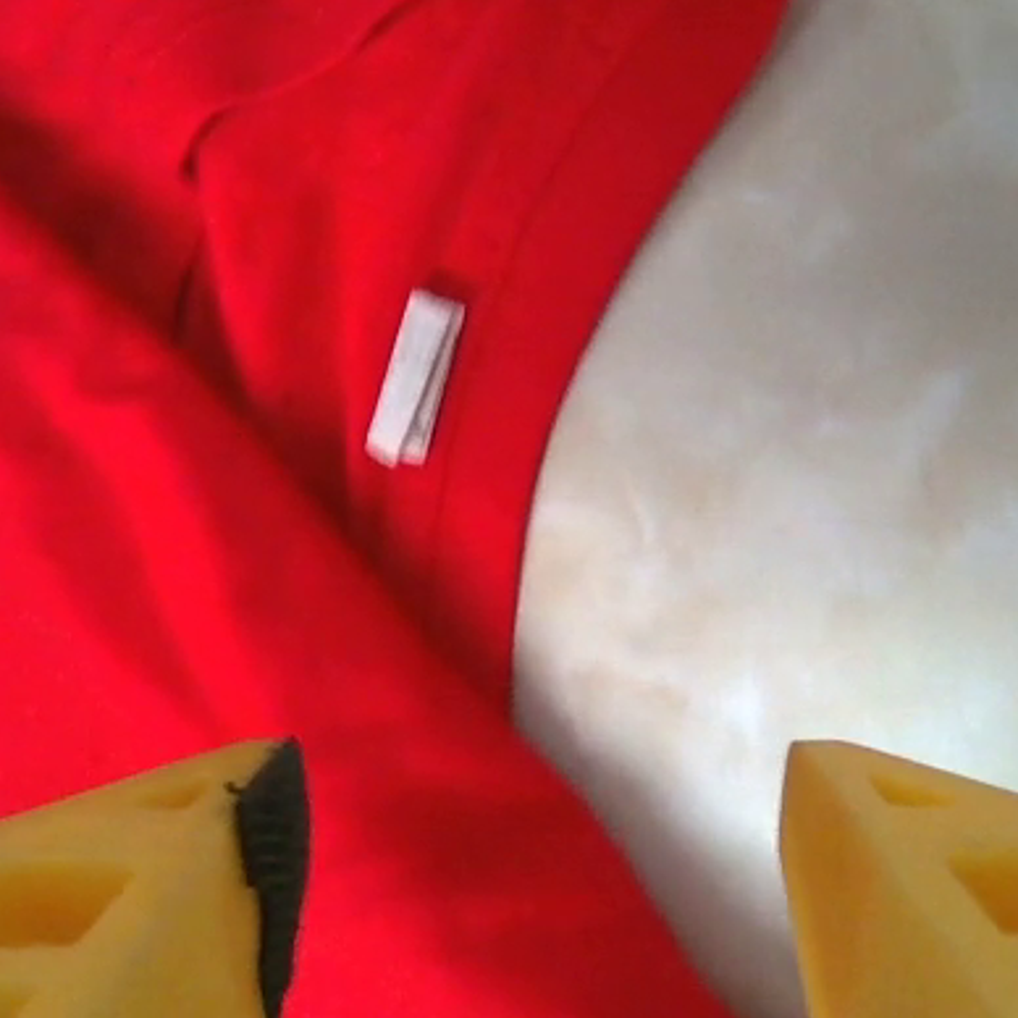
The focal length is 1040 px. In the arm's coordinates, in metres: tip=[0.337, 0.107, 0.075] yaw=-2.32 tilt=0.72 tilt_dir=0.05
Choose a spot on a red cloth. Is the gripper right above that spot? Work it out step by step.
Red cloth: pixel (111, 77)
Going straight down, the gripper lands at: (762, 669)
Error right in the image ≈ -0.126 m
Error up in the image ≈ 0.101 m
Image right, in the arm's axes = (cos(yaw), sin(yaw)) = (cos(-2.32), sin(-2.32)) = (-0.681, -0.732)
Image up, in the arm's axes = (-sin(yaw), cos(yaw)) = (0.732, -0.681)
Move = error right * image right + error up * image up = -0.126 * (-0.681, -0.732) + 0.101 * (0.732, -0.681) = (0.160, 0.023) m
Target = tip + move = (0.337, 0.107) + (0.160, 0.023) = (0.497, 0.130) m
Distance to move = sqrt(0.160^2 + 0.023^2) = 0.162 m
Lined up (within 0.02 m)? 0.162 >= 0.02, so no
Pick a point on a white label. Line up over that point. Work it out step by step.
White label: pixel (410, 402)
Going straight down, the gripper lands at: (762, 669)
Error right in the image ≈ -0.055 m
Error up in the image ≈ 0.037 m
Image right, in the arm's axes = (cos(yaw), sin(yaw)) = (cos(-2.32), sin(-2.32)) = (-0.681, -0.732)
Image up, in the arm's axes = (-sin(yaw), cos(yaw)) = (0.732, -0.681)
Move = error right * image right + error up * image up = -0.055 * (-0.681, -0.732) + 0.037 * (0.732, -0.681) = (0.065, 0.015) m
Target = tip + move = (0.337, 0.107) + (0.065, 0.015) = (0.402, 0.122) m
Distance to move = sqrt(0.065^2 + 0.015^2) = 0.067 m
Lined up before moving (within 0.02 m)? 0.067 >= 0.02, so no
